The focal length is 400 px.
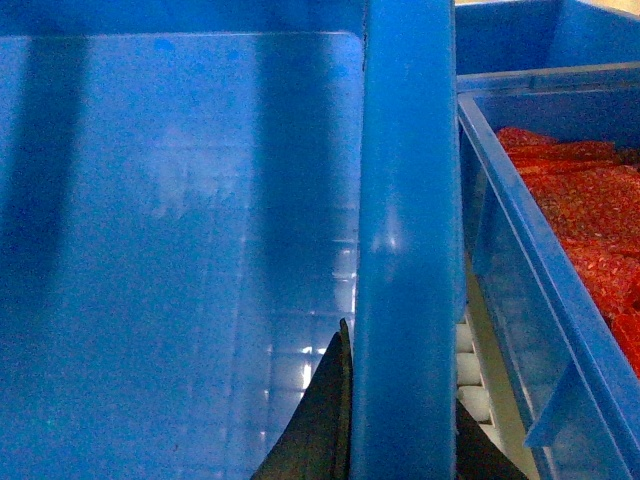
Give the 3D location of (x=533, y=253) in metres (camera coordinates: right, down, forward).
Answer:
(0.135, 0.004, 0.260)

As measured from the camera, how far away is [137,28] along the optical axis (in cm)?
28.0

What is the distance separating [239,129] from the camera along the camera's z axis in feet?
0.823

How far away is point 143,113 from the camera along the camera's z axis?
26.3cm

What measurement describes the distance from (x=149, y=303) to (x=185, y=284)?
0.073 ft

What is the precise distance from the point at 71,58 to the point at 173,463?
0.278 meters

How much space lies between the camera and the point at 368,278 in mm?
65

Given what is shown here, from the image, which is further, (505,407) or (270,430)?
(505,407)

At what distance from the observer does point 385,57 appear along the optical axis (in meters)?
0.073

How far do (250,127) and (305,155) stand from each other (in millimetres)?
42

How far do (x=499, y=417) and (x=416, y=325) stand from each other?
0.375 metres

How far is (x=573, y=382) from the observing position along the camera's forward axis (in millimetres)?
223

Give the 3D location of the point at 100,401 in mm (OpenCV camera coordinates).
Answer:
(-119, 81, 209)

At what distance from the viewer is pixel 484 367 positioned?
40.7 cm

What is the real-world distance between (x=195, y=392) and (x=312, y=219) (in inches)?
4.46

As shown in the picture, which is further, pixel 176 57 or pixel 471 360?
pixel 471 360

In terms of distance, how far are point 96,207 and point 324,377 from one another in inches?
8.82

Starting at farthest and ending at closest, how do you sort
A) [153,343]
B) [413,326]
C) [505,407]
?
[505,407]
[153,343]
[413,326]

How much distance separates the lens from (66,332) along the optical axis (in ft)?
0.746

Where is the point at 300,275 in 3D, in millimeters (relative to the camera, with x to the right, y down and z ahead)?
(-14, 15, 224)

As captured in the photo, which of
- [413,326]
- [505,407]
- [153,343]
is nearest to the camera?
[413,326]

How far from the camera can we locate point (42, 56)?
28.4 cm
